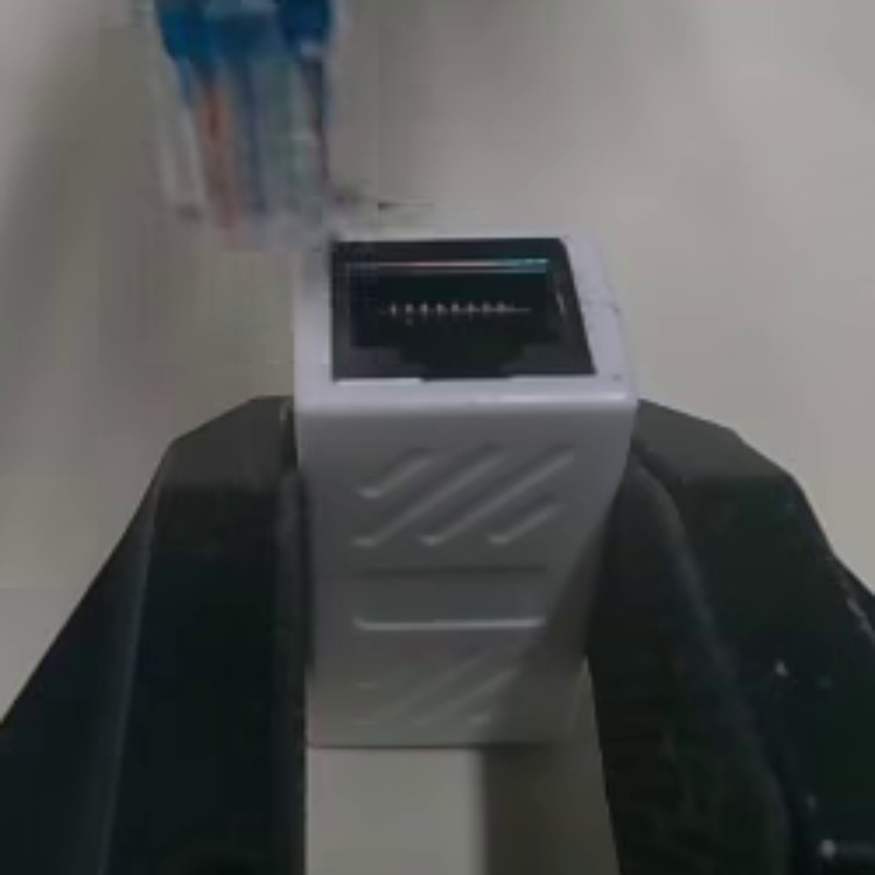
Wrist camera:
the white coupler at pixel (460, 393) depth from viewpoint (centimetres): 7.9
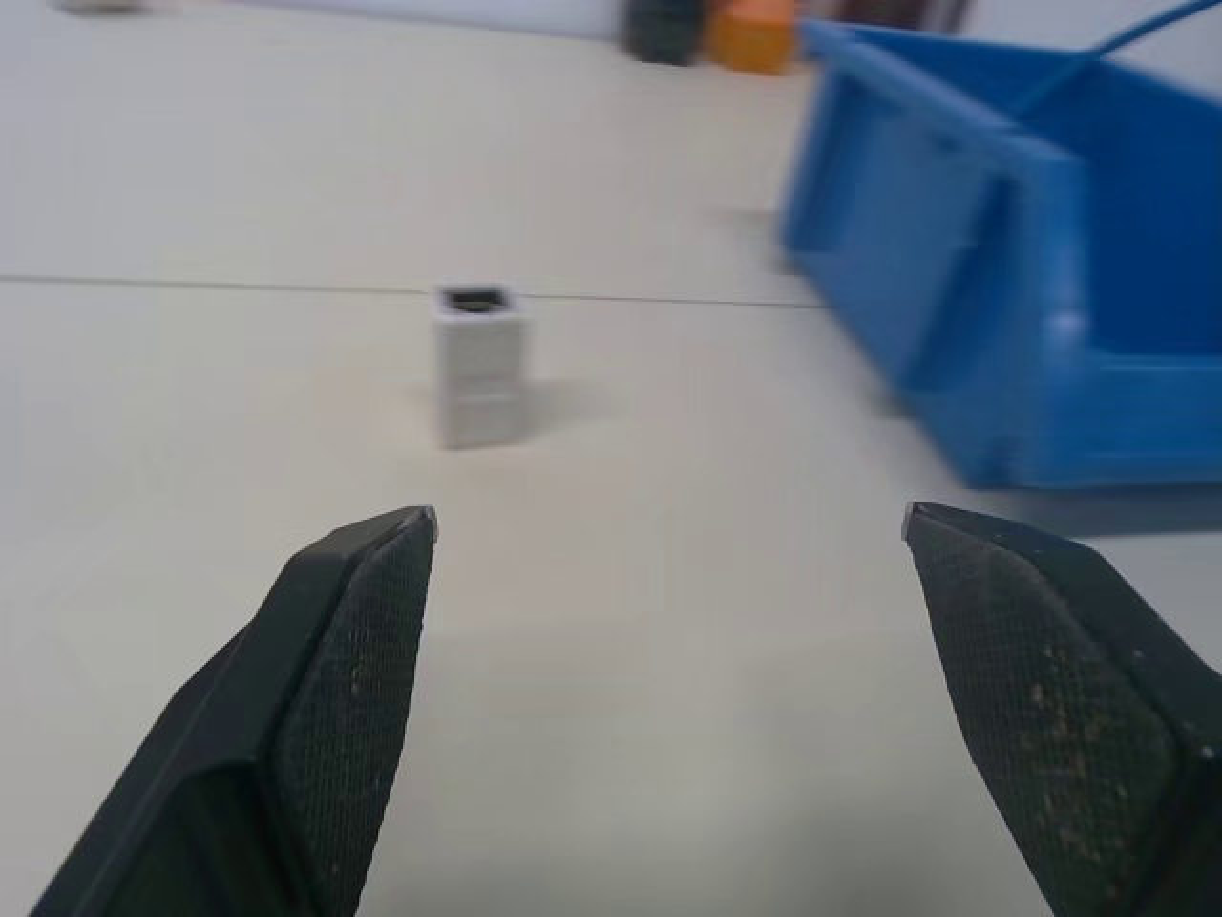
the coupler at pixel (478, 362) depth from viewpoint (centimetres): 17.0
